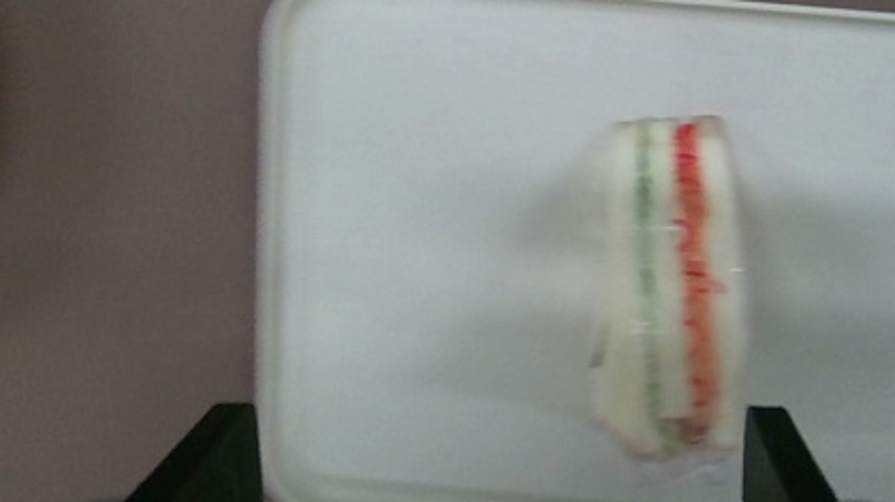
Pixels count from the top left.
The left/right gap between the gripper fingers and the tray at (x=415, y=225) measures six centimetres to the left.
The off-center distance of the sandwich from the gripper centerline is five centimetres to the right.
The axial distance from the jaws to the tray is twenty-three centimetres.
The approach depth from the fingertips to the sandwich is about fifteen centimetres.
